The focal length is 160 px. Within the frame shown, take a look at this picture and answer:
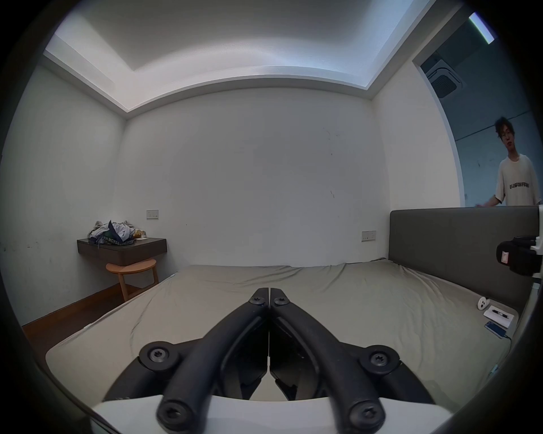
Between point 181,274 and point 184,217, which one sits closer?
point 181,274

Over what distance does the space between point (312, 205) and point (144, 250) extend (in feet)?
5.027

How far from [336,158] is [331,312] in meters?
1.308

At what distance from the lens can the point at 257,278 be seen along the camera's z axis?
44.42 inches

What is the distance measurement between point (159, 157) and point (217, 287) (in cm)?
146.7

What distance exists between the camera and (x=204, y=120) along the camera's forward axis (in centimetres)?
139.5

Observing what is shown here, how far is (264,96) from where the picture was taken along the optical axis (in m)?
1.398

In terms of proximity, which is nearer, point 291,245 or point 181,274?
point 181,274

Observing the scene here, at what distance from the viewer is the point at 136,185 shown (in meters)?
1.399

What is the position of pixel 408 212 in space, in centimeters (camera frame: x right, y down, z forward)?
(120.3, -3.8, 109.1)

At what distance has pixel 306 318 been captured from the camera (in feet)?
0.234

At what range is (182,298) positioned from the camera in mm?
763

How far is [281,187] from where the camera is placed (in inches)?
55.29

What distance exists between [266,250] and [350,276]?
0.744m

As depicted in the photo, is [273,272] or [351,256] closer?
[273,272]

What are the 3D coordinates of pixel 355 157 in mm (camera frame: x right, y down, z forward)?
(845, -602, 1407)

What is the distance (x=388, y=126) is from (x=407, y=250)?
4.201 feet

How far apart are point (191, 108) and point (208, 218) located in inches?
49.75

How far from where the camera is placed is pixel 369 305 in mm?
658

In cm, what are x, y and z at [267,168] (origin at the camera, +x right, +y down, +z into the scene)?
(-3.3, -43.3, 140.3)

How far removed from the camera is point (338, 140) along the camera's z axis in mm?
1406
